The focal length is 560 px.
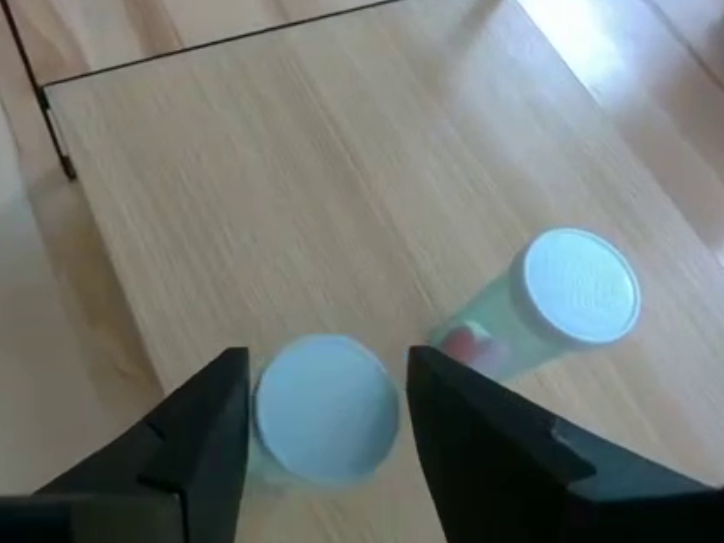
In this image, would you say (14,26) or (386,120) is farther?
(14,26)

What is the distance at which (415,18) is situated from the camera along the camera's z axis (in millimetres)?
233

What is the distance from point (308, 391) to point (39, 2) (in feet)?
0.815

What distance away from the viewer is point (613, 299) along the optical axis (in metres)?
0.123

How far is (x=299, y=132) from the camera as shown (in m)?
0.195

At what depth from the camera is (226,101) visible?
19.2cm

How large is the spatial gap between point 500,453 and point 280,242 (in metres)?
0.113

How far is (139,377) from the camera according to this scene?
0.189 metres

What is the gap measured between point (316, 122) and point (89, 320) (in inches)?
4.24

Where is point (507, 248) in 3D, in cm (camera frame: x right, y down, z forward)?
(4.8, -0.7, 19.7)

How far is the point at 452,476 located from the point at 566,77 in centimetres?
19.6

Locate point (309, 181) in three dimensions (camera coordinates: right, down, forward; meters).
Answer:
(-0.018, -0.030, 0.188)

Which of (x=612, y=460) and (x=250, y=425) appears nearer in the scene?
(x=612, y=460)

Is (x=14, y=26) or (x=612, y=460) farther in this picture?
(x=14, y=26)

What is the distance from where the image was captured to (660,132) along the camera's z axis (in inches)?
12.12

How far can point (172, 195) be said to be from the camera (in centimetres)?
17.3

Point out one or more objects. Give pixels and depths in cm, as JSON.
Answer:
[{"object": "white cap", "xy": [327, 405], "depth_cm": 9.8}]

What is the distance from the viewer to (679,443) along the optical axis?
18.4 cm
